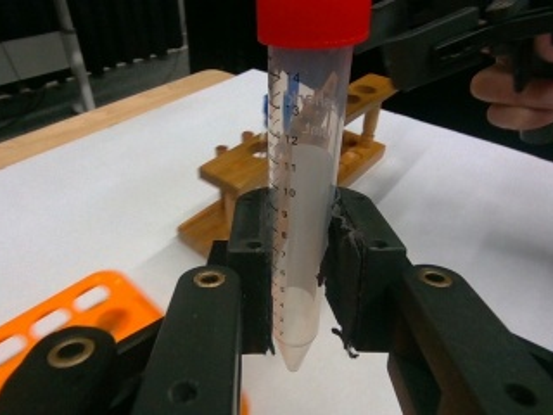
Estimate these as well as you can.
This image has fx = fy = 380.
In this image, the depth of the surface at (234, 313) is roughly 6.2 cm.
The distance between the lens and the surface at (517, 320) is 26.5 cm.
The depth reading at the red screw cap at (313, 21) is 6.1 cm.
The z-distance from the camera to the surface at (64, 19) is 149.0 cm.
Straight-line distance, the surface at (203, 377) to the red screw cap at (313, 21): 5.6 cm.
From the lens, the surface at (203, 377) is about 4.9 cm away.
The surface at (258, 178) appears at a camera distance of 23.9 cm.
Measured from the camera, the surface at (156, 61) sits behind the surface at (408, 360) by 237.6 cm.
